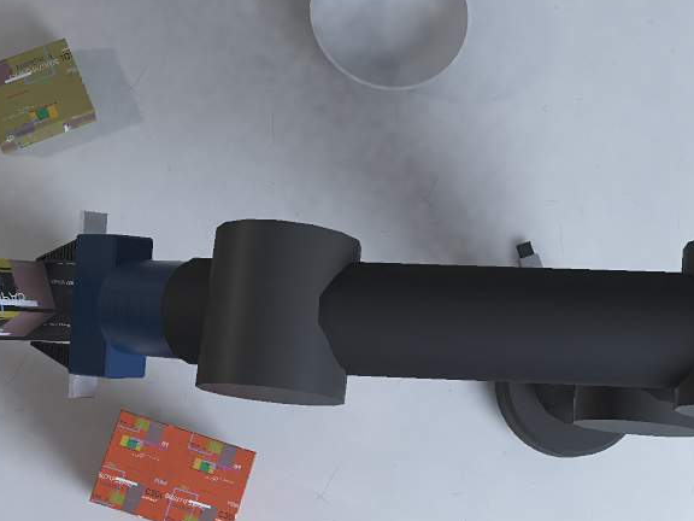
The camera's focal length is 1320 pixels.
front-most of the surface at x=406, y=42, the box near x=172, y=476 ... The box near x=172, y=476
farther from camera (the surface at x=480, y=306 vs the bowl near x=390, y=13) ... The bowl near x=390, y=13
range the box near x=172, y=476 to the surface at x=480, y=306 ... 25.5 centimetres
